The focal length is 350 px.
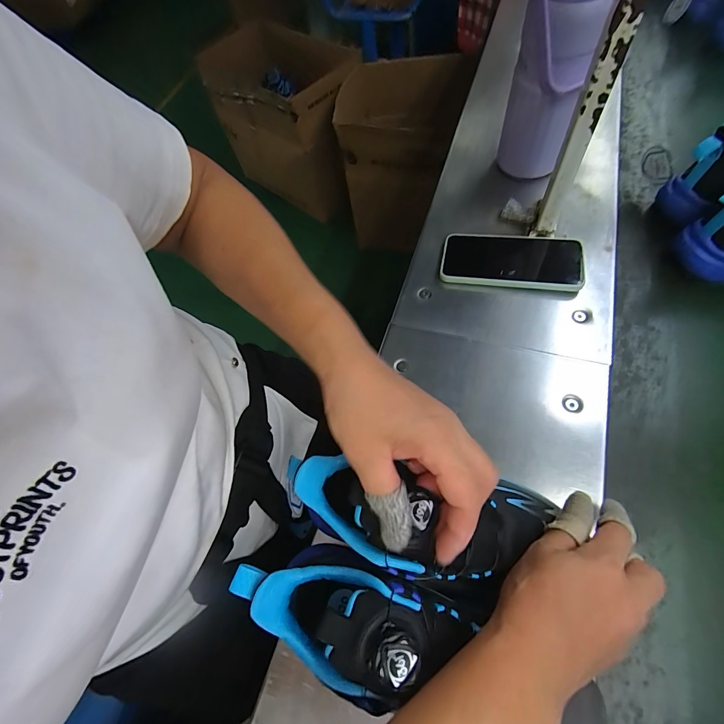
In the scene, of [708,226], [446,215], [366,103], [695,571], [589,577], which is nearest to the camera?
[589,577]

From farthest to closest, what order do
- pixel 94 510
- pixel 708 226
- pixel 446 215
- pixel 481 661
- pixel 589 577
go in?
pixel 446 215
pixel 708 226
pixel 589 577
pixel 481 661
pixel 94 510

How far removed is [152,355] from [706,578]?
45.3 cm

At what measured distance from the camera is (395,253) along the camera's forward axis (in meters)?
1.379

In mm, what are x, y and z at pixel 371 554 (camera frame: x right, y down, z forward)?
(6, 126, 231)

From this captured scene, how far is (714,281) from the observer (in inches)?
16.33

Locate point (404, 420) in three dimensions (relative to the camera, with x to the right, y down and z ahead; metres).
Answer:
(0.024, 0.032, 0.195)

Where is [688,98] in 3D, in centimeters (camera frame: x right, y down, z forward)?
(66.6, -53.8, 72.2)

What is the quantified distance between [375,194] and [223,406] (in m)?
1.088

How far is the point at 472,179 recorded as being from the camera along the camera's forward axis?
1.885ft

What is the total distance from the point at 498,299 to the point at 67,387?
0.418 meters

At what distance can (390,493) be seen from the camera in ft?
0.660

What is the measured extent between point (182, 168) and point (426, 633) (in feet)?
1.079

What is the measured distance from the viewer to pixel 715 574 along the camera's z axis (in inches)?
11.78

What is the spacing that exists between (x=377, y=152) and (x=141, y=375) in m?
1.098

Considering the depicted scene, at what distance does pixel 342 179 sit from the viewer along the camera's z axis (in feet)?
4.499

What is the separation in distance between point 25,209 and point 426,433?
194 millimetres

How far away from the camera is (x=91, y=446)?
159 millimetres

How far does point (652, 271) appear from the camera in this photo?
436 millimetres

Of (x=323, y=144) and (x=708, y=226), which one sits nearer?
(x=708, y=226)

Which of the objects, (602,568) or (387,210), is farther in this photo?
(387,210)

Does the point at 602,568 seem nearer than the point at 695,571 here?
Yes

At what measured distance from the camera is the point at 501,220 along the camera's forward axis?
1.558ft
